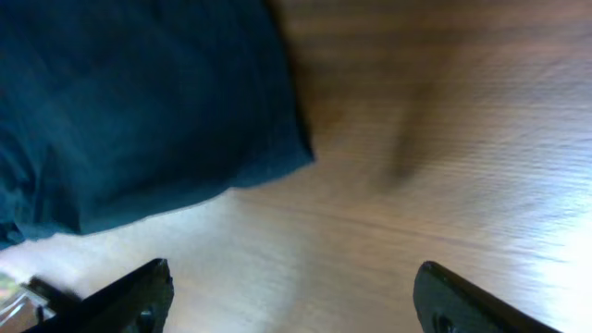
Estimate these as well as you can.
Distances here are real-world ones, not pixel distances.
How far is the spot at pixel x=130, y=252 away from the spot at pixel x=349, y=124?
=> approx. 25.2 cm
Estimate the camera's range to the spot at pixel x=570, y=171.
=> approx. 9.1 cm
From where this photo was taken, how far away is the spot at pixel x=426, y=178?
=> approx. 11.4 cm
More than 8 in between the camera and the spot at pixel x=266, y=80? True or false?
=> false
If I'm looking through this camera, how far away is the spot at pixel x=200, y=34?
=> approx. 13.2 cm
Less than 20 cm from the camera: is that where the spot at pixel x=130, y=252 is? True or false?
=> false
